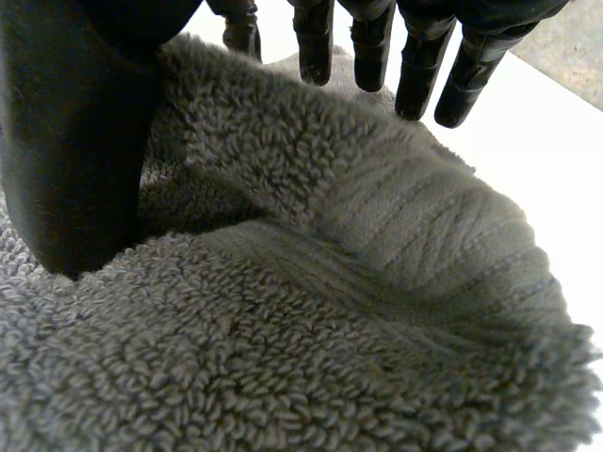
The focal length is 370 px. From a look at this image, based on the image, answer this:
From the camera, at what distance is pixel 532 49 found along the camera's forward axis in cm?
62.2

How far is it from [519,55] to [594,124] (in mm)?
227

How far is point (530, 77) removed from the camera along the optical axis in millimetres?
562

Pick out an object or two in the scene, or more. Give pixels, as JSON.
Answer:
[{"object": "towel", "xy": [358, 312]}]

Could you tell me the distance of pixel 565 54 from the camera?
58.1 centimetres

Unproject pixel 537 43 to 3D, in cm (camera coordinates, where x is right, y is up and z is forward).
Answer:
(40.0, 29.9, 61.3)

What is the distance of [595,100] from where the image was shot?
55.7 cm

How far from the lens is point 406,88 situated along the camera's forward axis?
0.130 meters

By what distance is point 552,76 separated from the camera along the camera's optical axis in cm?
60.1

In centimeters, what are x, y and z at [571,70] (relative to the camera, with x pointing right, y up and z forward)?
(43.0, 24.0, 57.8)

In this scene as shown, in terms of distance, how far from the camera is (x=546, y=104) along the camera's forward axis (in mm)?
490

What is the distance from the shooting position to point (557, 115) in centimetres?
47.0
